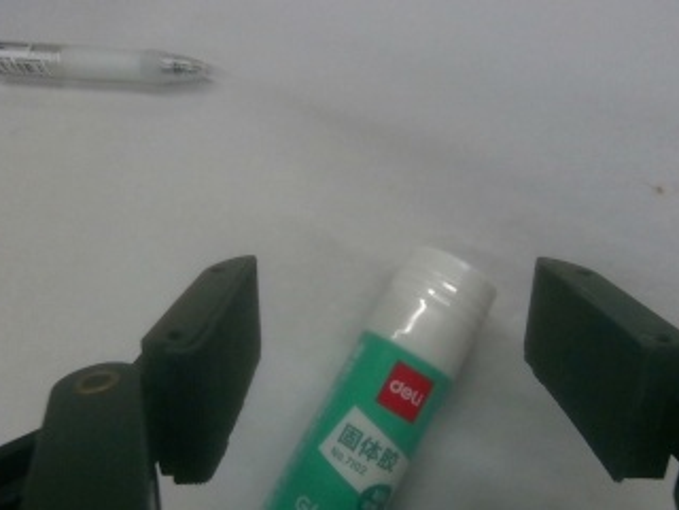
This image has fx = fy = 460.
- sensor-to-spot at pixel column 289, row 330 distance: 135 millimetres
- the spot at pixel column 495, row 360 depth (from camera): 126 millimetres
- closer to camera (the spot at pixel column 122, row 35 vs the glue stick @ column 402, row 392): The glue stick @ column 402, row 392
